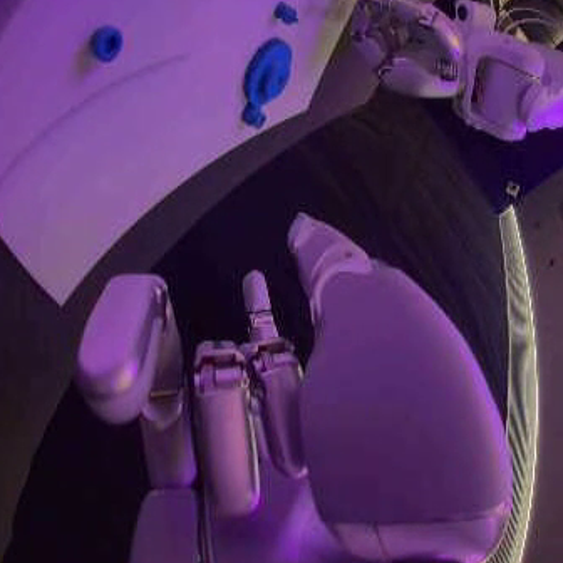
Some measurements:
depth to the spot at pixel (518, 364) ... 114.0 cm
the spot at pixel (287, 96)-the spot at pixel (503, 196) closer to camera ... The spot at pixel (287, 96)
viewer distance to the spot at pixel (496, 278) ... 148.1 cm
